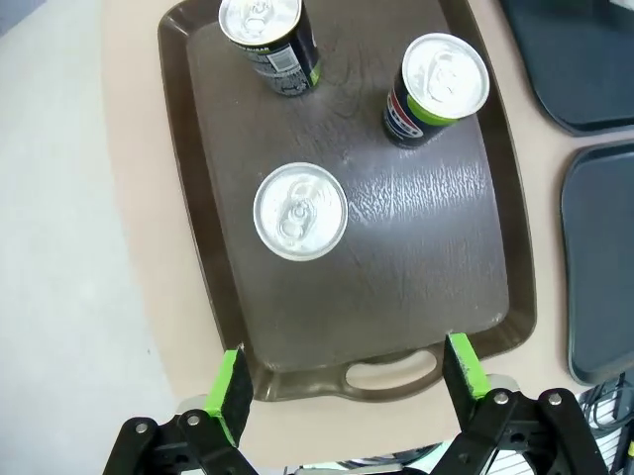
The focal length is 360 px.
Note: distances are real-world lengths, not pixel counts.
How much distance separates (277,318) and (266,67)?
8.51 inches

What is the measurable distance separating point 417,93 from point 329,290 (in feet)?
0.631

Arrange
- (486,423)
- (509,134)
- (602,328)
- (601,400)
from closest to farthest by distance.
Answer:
(486,423) < (509,134) < (602,328) < (601,400)

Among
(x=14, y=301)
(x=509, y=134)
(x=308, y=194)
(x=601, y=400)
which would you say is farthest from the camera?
(x=601, y=400)

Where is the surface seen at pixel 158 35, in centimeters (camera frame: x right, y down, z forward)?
(-15.0, -19.6, 27.6)

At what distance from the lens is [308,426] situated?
34.6cm

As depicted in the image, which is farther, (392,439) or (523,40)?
(392,439)

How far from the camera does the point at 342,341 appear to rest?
1.067 feet

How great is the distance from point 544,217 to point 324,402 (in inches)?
11.18

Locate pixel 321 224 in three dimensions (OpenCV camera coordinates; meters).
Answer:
(0.002, -0.010, 0.193)

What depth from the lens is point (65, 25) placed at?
31.2 centimetres

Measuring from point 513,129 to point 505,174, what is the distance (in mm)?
48

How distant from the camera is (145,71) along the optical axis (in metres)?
0.309

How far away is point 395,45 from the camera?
285 mm

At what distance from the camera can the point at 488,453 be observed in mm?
69

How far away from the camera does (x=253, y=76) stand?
299 millimetres

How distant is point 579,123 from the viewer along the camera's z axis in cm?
27.8

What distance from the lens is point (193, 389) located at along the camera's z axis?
351 millimetres

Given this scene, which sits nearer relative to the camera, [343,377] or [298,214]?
[298,214]

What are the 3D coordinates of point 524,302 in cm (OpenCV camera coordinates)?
(19.4, 5.6, 29.5)

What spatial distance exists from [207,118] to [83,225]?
0.609 ft

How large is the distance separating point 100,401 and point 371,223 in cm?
40.2

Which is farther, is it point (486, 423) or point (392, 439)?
point (392, 439)
